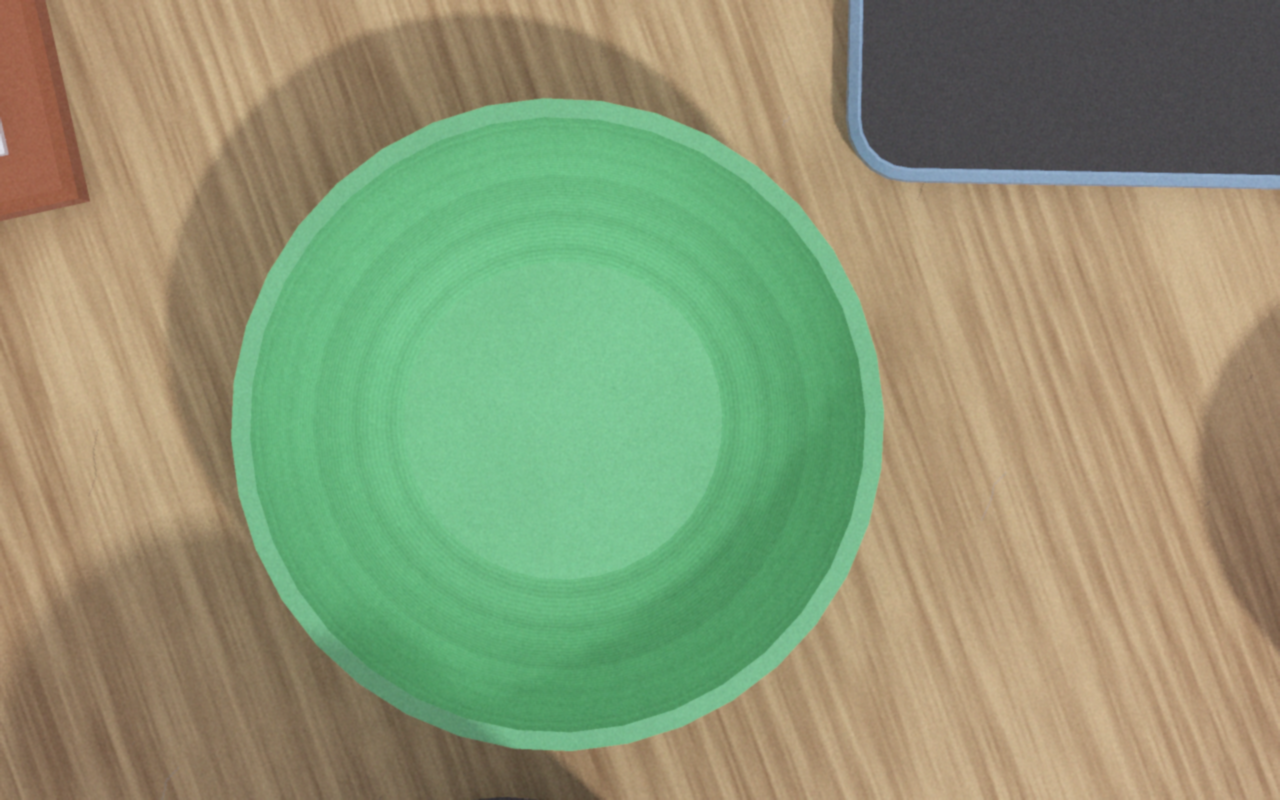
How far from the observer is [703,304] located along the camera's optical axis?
47.0 centimetres

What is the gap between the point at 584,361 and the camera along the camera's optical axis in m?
0.473

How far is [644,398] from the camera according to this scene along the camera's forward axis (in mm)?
473

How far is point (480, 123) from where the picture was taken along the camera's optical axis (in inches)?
17.36

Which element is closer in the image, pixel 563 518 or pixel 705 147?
pixel 705 147

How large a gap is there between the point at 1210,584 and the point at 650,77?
13.1cm

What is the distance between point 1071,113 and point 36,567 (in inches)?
7.67

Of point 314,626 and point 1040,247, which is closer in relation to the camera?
point 314,626

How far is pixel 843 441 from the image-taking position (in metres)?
0.450

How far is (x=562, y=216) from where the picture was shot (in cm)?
46.6

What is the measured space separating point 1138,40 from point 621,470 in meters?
0.115

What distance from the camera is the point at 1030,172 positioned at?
0.468 meters

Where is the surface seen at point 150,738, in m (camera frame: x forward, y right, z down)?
(0.478, -0.085, 0.059)

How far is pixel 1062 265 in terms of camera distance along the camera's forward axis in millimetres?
476

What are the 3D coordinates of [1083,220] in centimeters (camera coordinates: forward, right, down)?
(47.6, 7.7, -3.1)

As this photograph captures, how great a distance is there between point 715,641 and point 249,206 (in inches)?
4.36

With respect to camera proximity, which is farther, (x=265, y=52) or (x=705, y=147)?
(x=265, y=52)
